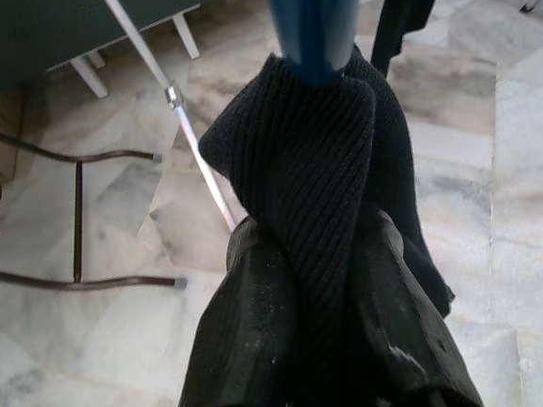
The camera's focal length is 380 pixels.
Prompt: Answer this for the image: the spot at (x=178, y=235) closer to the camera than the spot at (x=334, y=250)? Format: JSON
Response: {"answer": false}

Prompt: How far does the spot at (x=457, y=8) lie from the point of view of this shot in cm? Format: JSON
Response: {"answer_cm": 121.2}

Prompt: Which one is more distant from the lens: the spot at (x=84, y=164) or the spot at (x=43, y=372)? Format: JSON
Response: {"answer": "spot at (x=84, y=164)"}

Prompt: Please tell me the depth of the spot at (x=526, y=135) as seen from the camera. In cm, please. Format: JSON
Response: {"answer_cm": 87.4}

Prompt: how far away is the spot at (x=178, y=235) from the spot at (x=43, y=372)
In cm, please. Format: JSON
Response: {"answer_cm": 41.3}

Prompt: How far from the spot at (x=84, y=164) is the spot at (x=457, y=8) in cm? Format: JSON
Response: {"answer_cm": 129.9}

